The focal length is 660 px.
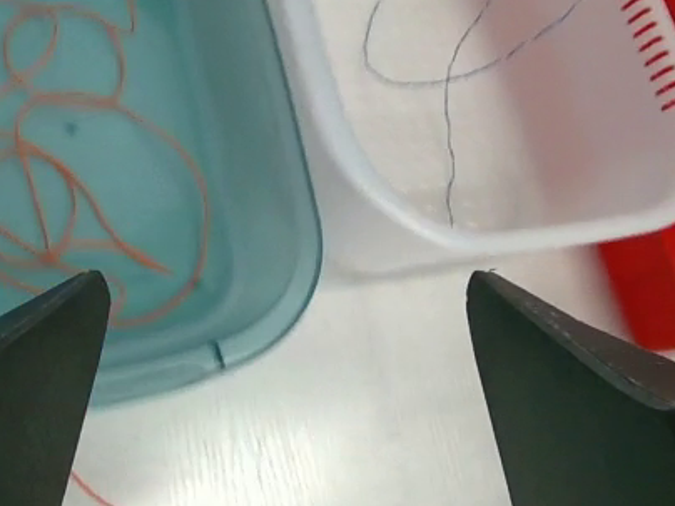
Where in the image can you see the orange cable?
(50, 249)

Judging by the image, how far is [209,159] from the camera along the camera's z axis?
461mm

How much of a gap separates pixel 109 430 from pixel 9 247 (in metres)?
0.127

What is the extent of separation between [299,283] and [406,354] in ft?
0.450

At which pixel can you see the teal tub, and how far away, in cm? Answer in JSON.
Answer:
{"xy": [296, 219], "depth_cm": 38.7}

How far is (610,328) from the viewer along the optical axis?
0.558 meters

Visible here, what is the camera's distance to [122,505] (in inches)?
14.83

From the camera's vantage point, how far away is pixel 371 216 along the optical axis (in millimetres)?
347

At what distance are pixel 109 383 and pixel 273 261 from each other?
0.125 meters

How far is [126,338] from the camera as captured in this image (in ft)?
1.331

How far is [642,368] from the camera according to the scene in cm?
9.4

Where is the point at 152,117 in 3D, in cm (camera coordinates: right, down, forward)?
(-13.1, -9.6, 45.3)

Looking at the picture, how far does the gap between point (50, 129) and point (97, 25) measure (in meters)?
0.092

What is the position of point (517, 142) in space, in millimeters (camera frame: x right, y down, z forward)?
(152, -94, 565)

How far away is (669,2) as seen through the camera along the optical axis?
0.726m

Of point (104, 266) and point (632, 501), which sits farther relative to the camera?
point (104, 266)

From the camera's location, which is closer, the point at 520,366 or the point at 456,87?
the point at 520,366

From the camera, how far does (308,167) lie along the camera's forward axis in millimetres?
394

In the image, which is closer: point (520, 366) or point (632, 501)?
point (632, 501)
